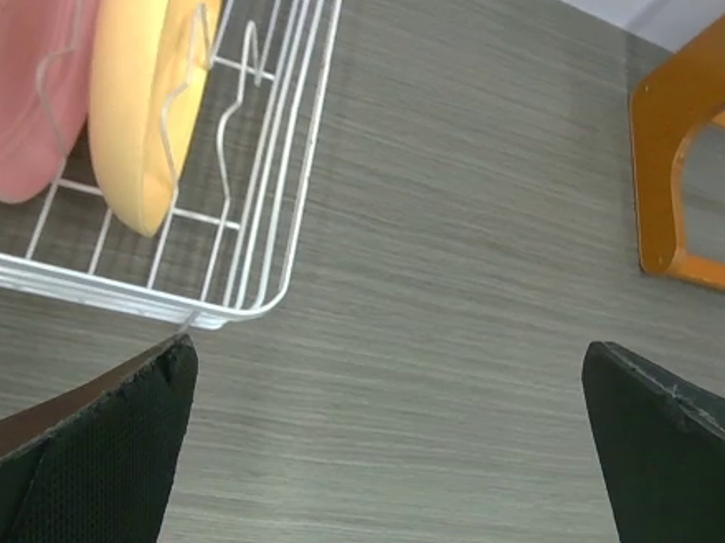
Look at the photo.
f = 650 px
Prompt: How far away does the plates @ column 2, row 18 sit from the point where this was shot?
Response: It's about 29.8 cm away.

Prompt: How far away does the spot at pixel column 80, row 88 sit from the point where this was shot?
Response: It's about 37.8 cm away.

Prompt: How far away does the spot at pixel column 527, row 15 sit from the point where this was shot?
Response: It's about 56.7 cm away.

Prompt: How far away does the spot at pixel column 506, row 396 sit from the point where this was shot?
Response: It's about 43.9 cm away.

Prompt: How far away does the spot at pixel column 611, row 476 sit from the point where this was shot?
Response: It's about 12.5 cm away.

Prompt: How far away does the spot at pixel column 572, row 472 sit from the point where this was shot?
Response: It's about 43.8 cm away.

